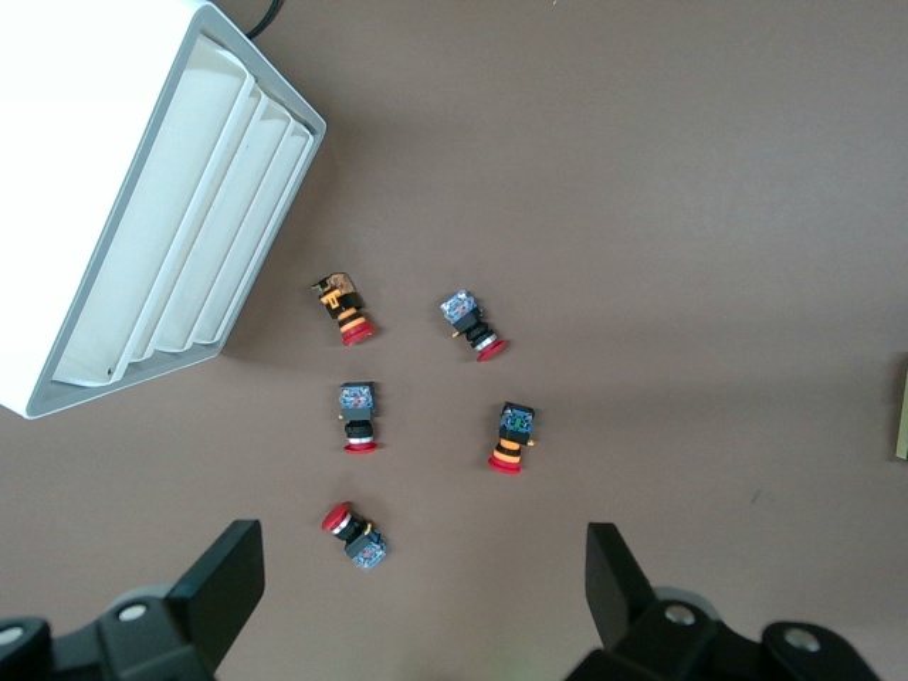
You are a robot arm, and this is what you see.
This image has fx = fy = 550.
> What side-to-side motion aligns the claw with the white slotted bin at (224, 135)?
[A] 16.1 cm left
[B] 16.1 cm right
A
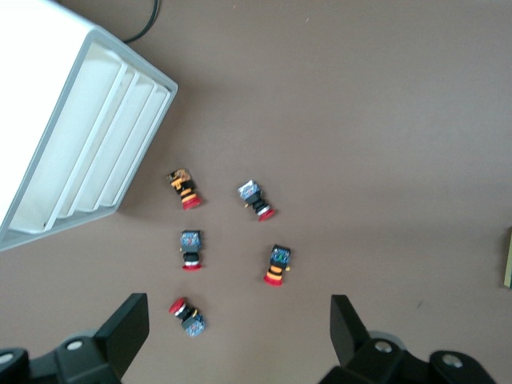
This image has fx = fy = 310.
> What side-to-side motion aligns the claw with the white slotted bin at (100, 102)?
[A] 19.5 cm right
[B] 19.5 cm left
B
